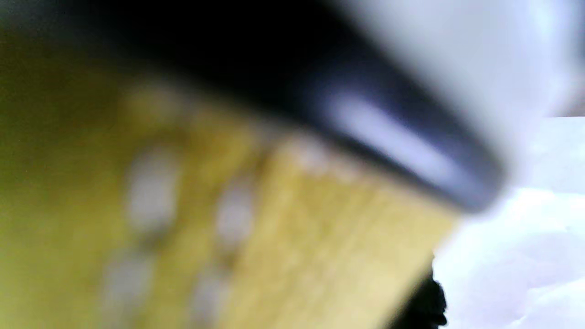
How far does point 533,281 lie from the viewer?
0.921 ft

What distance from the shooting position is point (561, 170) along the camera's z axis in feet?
0.887

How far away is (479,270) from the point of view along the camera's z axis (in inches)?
11.50

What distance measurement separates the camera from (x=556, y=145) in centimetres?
27.0

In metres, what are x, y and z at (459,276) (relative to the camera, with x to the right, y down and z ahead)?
(0.211, 0.118, 0.296)

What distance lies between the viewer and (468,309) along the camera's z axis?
0.292 meters

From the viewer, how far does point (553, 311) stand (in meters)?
0.275

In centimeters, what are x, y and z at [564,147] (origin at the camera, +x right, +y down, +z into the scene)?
(30.9, -3.3, 26.8)

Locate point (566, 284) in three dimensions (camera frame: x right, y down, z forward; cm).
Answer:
(31.7, 12.0, 27.1)

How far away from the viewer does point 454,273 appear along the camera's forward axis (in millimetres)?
297

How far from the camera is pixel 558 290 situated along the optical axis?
0.900 feet

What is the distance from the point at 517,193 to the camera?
284mm
